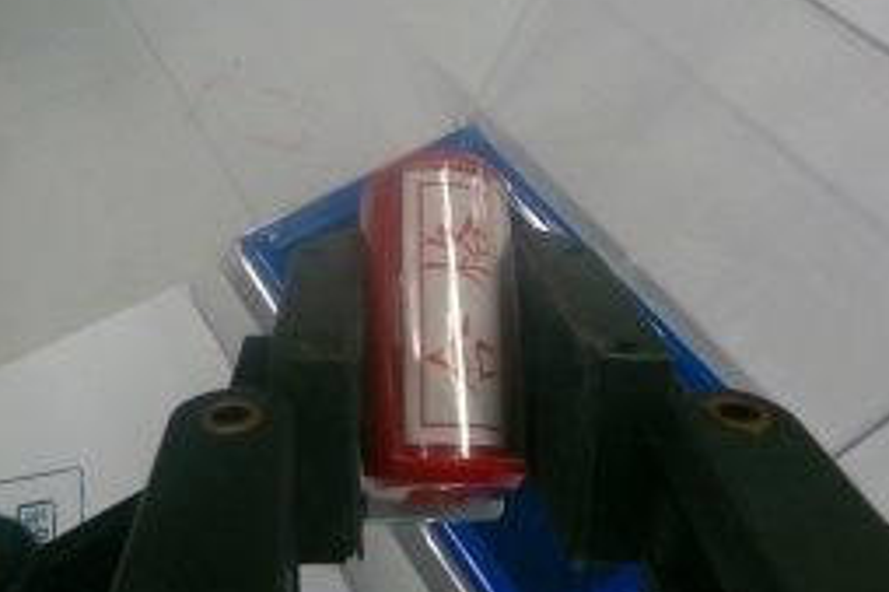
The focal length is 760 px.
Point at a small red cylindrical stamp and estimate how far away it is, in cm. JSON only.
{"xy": [439, 453], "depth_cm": 8.4}
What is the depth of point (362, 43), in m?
0.287
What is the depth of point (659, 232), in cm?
23.9
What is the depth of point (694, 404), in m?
0.072
